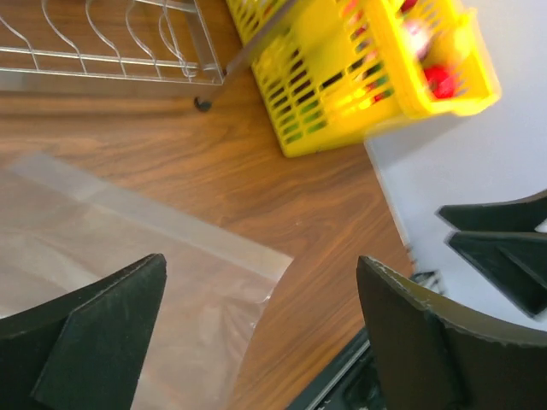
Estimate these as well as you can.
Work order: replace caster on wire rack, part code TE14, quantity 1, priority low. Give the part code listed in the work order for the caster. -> Part code TE14
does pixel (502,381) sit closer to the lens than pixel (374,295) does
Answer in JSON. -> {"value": true}
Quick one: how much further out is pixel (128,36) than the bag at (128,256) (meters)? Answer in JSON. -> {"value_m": 0.061}
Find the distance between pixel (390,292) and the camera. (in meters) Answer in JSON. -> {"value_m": 0.108}
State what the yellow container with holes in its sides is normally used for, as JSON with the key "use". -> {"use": "holding and storing items"}
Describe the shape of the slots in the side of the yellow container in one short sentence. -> The slots are roughly rectangular.
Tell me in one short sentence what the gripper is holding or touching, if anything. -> The gripper doesn't appear to be holding anything.
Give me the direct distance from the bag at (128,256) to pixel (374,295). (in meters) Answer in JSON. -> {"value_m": 0.299}
